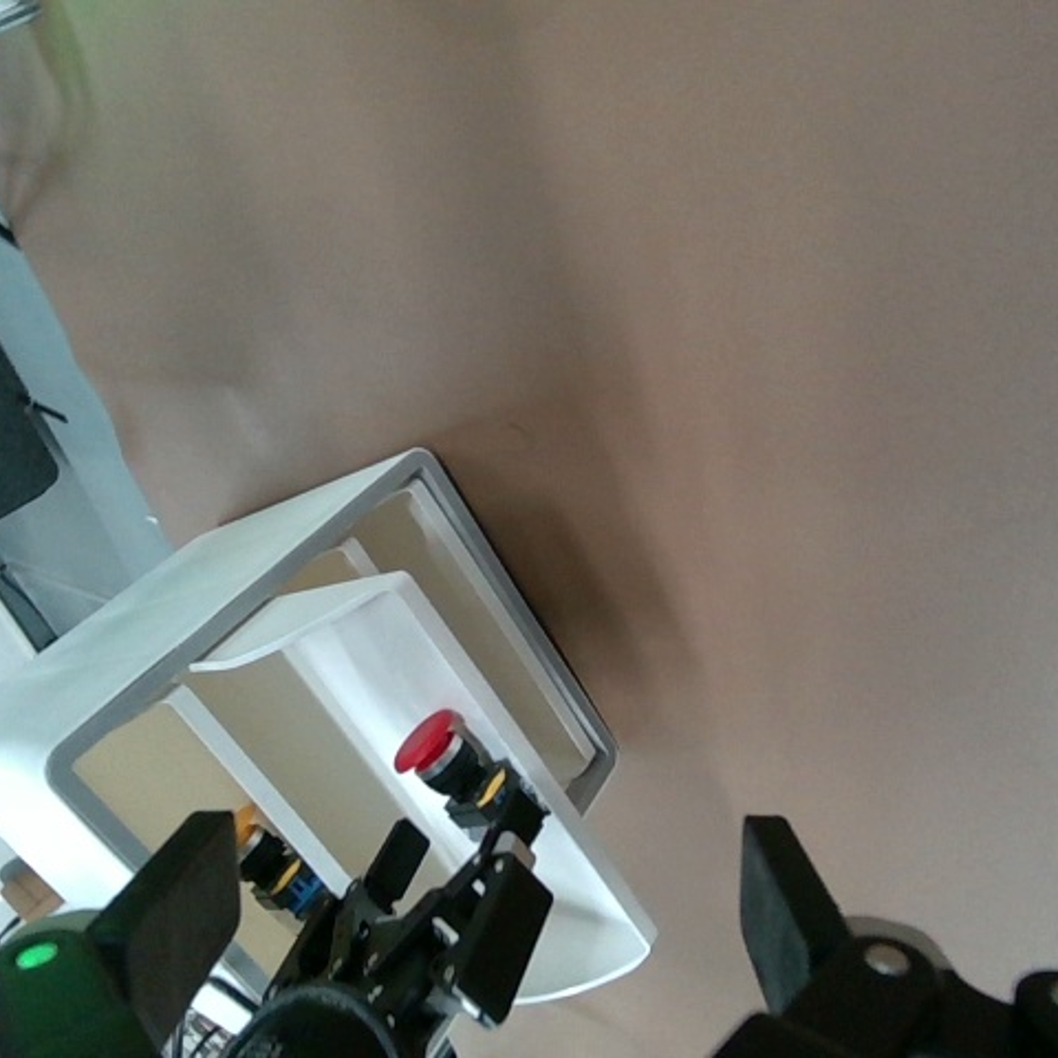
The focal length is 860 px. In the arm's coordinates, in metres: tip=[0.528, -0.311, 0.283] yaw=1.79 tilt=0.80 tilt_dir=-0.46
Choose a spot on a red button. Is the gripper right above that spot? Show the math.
Red button: pixel (419, 750)
Where the gripper would land: (889, 309)
Offset right in the picture ≈ -0.139 m
Offset up in the picture ≈ -0.196 m
Picture right, in the arm's axes = (cos(yaw), sin(yaw)) = (cos(1.79), sin(1.79)) = (-0.217, 0.976)
Picture up, in the arm's axes = (-sin(yaw), cos(yaw)) = (-0.976, -0.217)
Move = offset right × picture right + offset up × picture up = -0.139 × (-0.217, 0.976) + (-0.196) × (-0.976, -0.217) = (0.221, -0.093) m
Target = tip + move = (0.528, -0.311) + (0.221, -0.093) = (0.749, -0.404) m
Distance to move = √(0.221² + (-0.093)²) = 0.240 m
Lined up (within 0.02 m)? 0.240 ≥ 0.02, so no
